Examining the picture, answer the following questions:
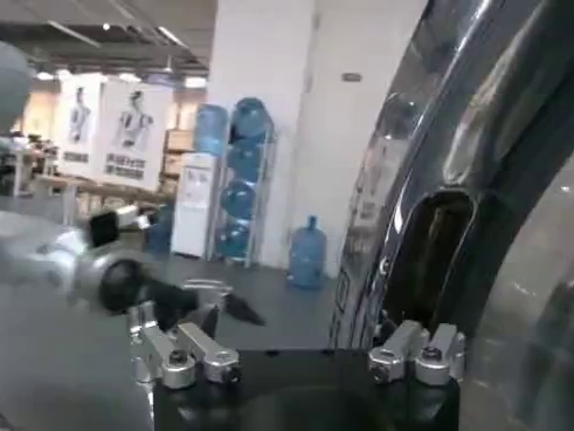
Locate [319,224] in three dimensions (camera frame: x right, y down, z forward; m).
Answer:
(0.296, 0.081, 3.563)

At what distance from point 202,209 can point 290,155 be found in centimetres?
93.1

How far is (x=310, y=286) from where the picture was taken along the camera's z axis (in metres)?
3.039

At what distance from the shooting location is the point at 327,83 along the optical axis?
3.450m

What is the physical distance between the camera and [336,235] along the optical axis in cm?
354.6

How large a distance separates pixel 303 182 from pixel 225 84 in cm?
117.3

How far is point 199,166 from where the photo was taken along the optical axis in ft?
11.049

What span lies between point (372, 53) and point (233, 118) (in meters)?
1.321

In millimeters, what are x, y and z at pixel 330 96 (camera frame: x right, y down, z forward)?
(380, -1048, 3460)

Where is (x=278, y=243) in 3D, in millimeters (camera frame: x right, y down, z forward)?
(-80, 258, 3640)

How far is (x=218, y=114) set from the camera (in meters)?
3.481

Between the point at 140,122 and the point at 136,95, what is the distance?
25.0 centimetres

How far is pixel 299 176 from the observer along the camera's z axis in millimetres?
3561

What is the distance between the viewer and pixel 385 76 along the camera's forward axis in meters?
3.367

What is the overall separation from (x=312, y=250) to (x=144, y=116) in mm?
2020

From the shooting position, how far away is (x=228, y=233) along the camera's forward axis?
3361 millimetres

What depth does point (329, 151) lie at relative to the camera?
3504 millimetres

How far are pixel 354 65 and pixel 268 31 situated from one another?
0.842 m
